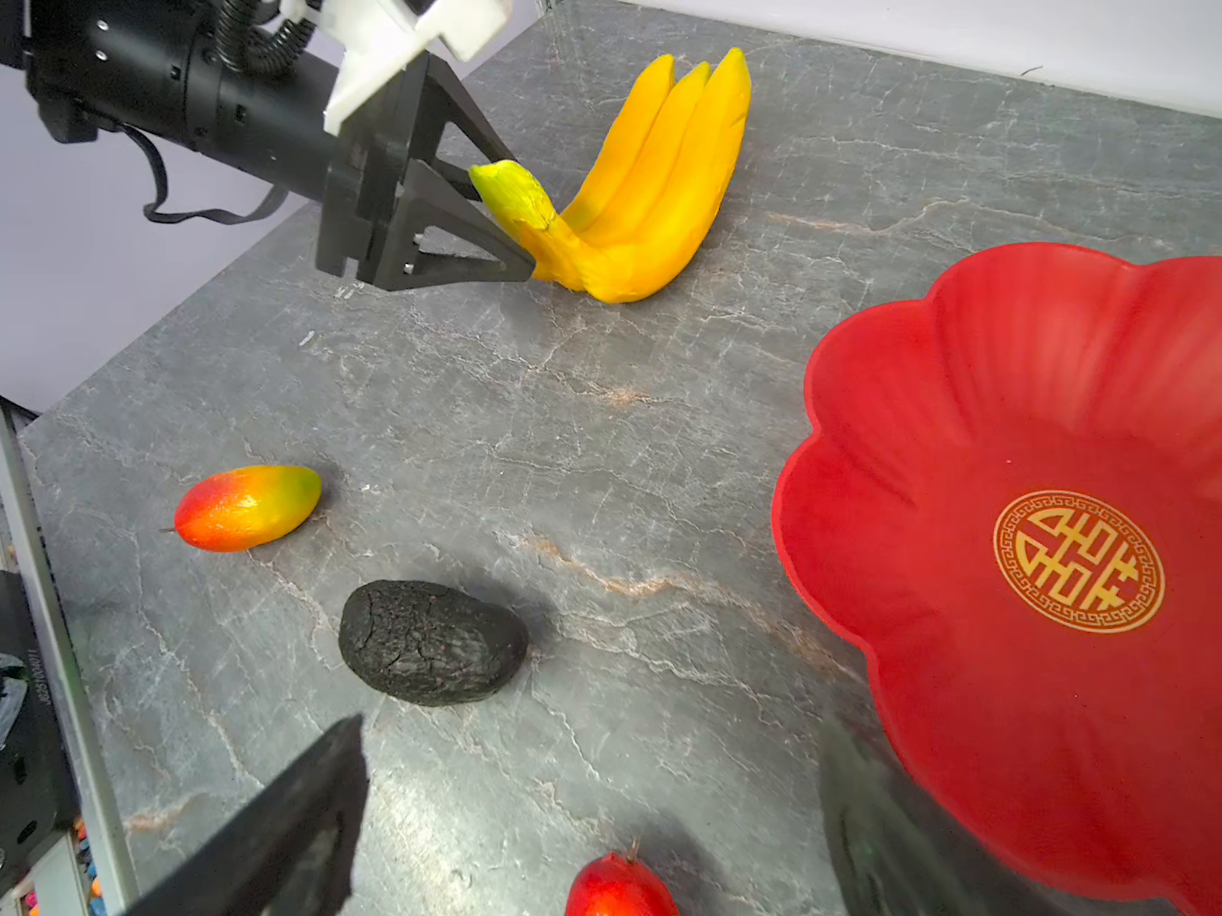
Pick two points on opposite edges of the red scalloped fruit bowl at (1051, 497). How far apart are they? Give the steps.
Actual size ≈ 24.4 cm
Edges: (1051, 244), (1051, 883)
Apparent size = 883 - 244 = 639 px
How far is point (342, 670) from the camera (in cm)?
28.5
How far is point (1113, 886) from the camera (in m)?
0.141
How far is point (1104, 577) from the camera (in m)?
0.222
